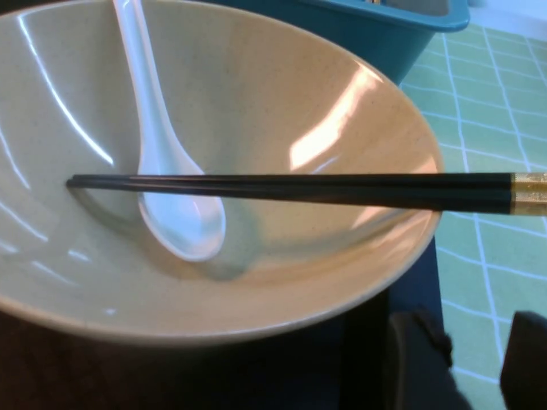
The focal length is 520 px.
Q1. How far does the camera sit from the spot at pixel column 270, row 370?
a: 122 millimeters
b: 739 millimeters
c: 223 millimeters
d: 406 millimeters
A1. c

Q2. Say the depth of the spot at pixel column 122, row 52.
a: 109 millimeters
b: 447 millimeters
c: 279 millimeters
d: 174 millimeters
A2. c

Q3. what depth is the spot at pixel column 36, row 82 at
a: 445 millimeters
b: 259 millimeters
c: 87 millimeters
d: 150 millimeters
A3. b

